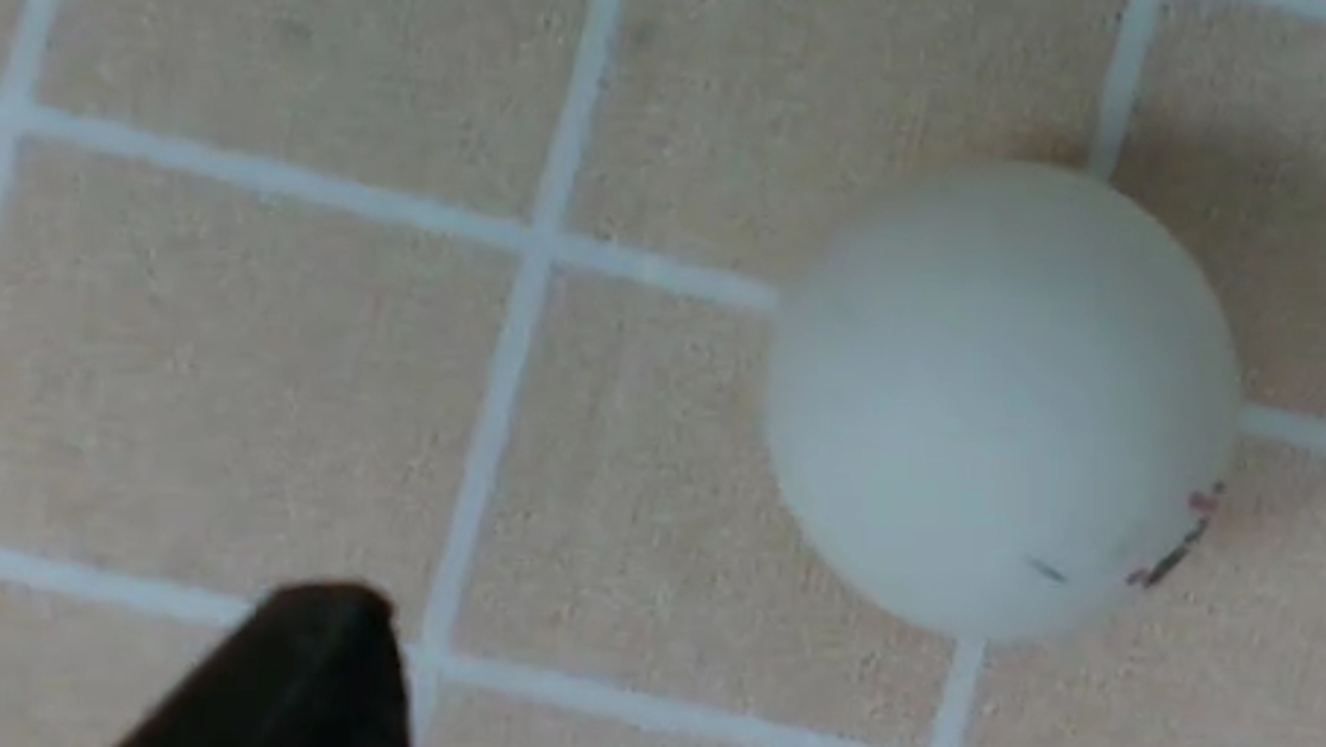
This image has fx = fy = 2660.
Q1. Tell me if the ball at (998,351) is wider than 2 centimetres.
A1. yes

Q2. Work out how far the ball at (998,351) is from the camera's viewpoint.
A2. 21 centimetres

